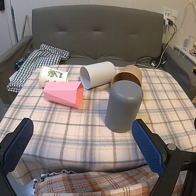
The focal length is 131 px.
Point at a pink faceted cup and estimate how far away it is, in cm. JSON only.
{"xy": [64, 94], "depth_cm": 31.3}
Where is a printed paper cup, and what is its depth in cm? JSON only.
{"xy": [53, 76], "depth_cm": 37.0}
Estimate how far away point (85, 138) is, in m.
0.26
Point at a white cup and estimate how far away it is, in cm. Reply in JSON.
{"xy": [98, 74], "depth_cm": 37.7}
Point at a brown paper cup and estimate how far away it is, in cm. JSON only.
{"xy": [127, 74], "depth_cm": 34.4}
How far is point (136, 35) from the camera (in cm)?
93.8
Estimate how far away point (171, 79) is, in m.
0.45
